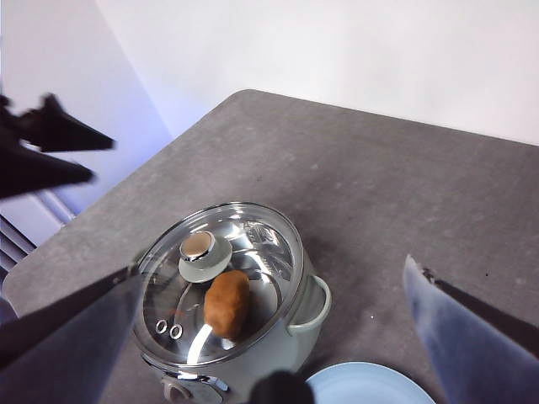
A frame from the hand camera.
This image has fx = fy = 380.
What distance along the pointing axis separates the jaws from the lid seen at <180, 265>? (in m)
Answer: 0.295
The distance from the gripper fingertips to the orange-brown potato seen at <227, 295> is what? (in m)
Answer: 0.379
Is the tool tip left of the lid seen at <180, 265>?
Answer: nope
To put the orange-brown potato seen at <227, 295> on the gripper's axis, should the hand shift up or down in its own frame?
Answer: down
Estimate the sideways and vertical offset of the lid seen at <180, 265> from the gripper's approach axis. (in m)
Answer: 0.118 to the left; 0.173 down
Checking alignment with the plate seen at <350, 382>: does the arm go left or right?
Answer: right
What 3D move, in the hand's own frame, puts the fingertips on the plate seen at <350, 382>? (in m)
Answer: 0.092 to the right; 0.307 down; 0.241 forward
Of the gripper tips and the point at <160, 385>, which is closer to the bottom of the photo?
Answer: the point at <160, 385>
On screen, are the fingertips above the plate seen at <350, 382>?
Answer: yep
